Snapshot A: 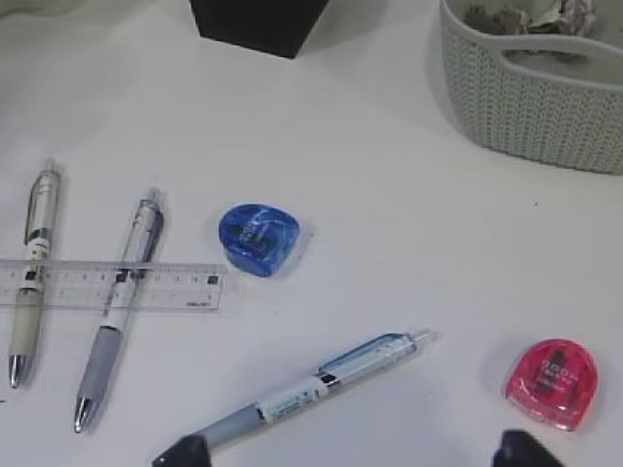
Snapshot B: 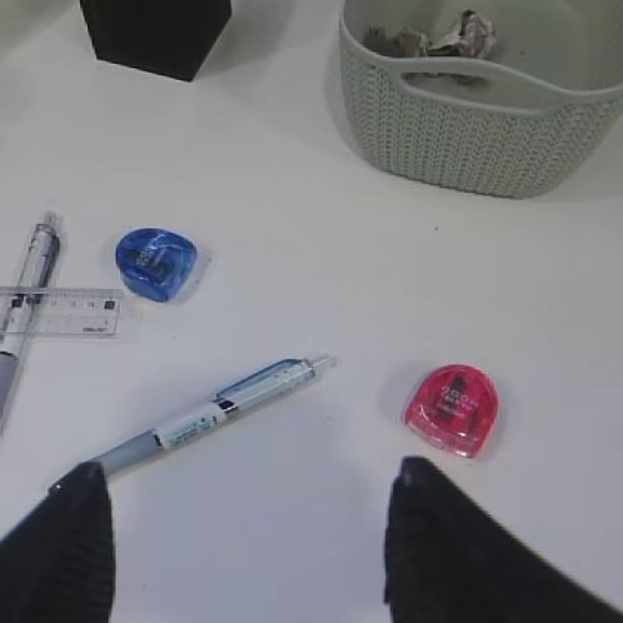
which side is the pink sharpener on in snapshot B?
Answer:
right
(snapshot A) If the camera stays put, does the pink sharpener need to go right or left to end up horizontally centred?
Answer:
left
